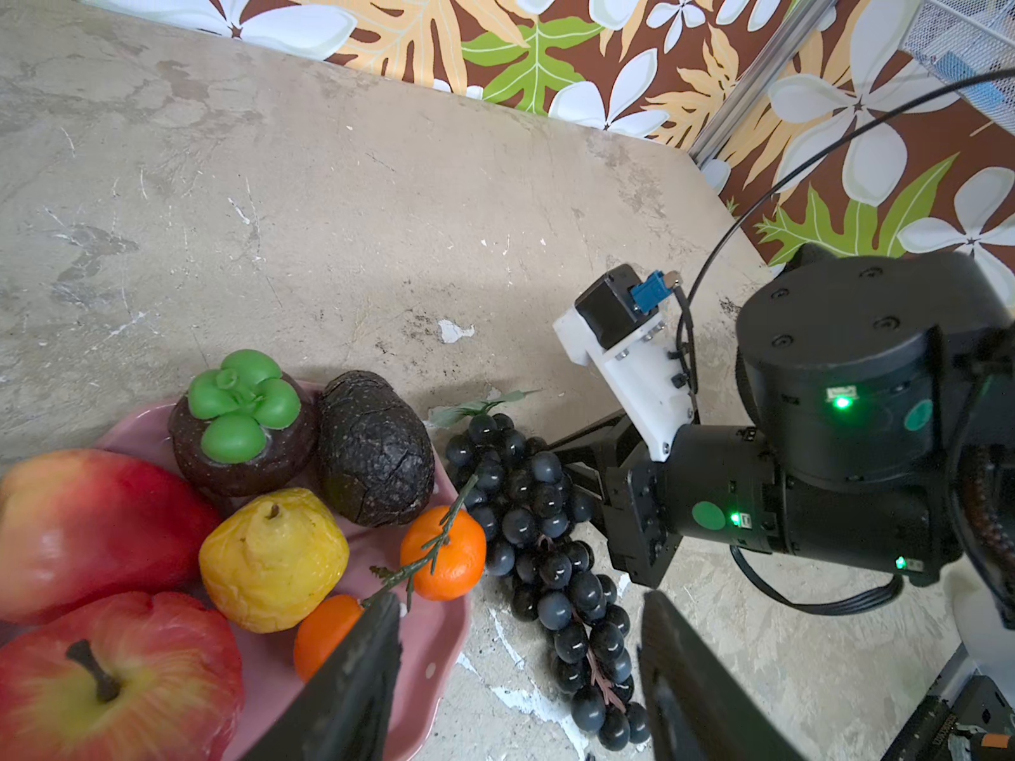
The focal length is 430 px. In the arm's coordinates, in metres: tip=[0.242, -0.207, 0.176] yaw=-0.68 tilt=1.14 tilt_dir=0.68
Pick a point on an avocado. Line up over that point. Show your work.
Avocado: pixel (373, 445)
Spot straight below the gripper: (386, 669)
Gap right in the image: about -0.033 m
Gap up in the image: about 0.079 m
Image right, in the arm's axes = (cos(yaw), sin(yaw)) = (cos(-0.68), sin(-0.68)) = (0.778, -0.629)
Image up, in the arm's axes = (-sin(yaw), cos(yaw)) = (0.629, 0.778)
Move = gap right * image right + gap up * image up = -0.033 * (0.778, -0.629) + 0.079 * (0.629, 0.778) = (0.024, 0.082) m
Goal = tip + move = (0.242, -0.207) + (0.024, 0.082) = (0.266, -0.125) m
Distance to move = sqrt(0.024^2 + 0.082^2) = 0.085 m
Lined up to begin with (within 0.02 m)? 0.085 >= 0.02, so no
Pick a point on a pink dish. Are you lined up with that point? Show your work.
Pink dish: pixel (437, 622)
Spot straight below the gripper: (386, 669)
Gap right in the image: about 0.021 m
Gap up in the image: about 0.018 m
Image right, in the arm's axes = (cos(yaw), sin(yaw)) = (cos(-0.68), sin(-0.68)) = (0.778, -0.629)
Image up, in the arm's axes = (-sin(yaw), cos(yaw)) = (0.629, 0.778)
Move = gap right * image right + gap up * image up = 0.021 * (0.778, -0.629) + 0.018 * (0.629, 0.778) = (0.028, 0.001) m
Goal = tip + move = (0.242, -0.207) + (0.028, 0.001) = (0.270, -0.206) m
Distance to move = sqrt(0.028^2 + 0.001^2) = 0.028 m
Lined up (within 0.02 m)? 0.028 >= 0.02, so no
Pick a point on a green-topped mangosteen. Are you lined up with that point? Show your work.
Green-topped mangosteen: pixel (242, 421)
Spot straight below the gripper: (386, 669)
Gap right in the image: about -0.086 m
Gap up in the image: about 0.077 m
Image right, in the arm's axes = (cos(yaw), sin(yaw)) = (cos(-0.68), sin(-0.68)) = (0.778, -0.629)
Image up, in the arm's axes = (-sin(yaw), cos(yaw)) = (0.629, 0.778)
Move = gap right * image right + gap up * image up = -0.086 * (0.778, -0.629) + 0.077 * (0.629, 0.778) = (-0.018, 0.114) m
Goal = tip + move = (0.242, -0.207) + (-0.018, 0.114) = (0.224, -0.093) m
Distance to move = sqrt((-0.018)^2 + 0.114^2) = 0.115 m
Lined up (within 0.02 m)? 0.115 >= 0.02, so no
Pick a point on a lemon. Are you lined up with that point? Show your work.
Lemon: pixel (276, 553)
Spot straight below the gripper: (386, 669)
Gap right in the image: about -0.059 m
Gap up in the image: about 0.030 m
Image right, in the arm's axes = (cos(yaw), sin(yaw)) = (cos(-0.68), sin(-0.68)) = (0.778, -0.629)
Image up, in the arm's axes = (-sin(yaw), cos(yaw)) = (0.629, 0.778)
Move = gap right * image right + gap up * image up = -0.059 * (0.778, -0.629) + 0.030 * (0.629, 0.778) = (-0.027, 0.060) m
Goal = tip + move = (0.242, -0.207) + (-0.027, 0.060) = (0.215, -0.147) m
Distance to move = sqrt((-0.027)^2 + 0.060^2) = 0.066 m
Lined up (within 0.02 m)? 0.066 >= 0.02, so no
